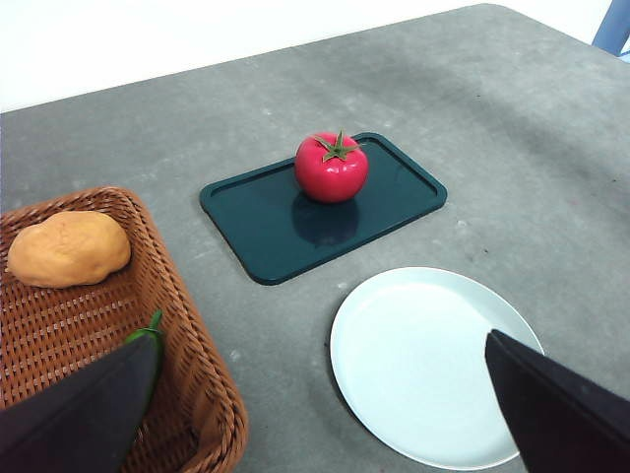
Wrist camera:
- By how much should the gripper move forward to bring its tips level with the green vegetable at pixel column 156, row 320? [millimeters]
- Approximately 209 mm.
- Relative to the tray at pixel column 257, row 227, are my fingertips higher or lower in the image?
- Lower.
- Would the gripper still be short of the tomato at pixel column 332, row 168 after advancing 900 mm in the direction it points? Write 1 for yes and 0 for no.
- 0
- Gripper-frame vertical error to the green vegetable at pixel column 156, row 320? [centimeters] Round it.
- Down 12 cm.
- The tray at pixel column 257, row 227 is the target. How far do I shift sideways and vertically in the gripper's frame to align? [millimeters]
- Left 72 mm and down 90 mm.
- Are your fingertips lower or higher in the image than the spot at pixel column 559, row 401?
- Higher.
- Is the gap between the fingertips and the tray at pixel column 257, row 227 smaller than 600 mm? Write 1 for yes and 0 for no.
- 1
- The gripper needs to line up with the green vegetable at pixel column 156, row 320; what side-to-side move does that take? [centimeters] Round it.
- Left 13 cm.
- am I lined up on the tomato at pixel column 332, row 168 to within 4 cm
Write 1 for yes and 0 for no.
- 1
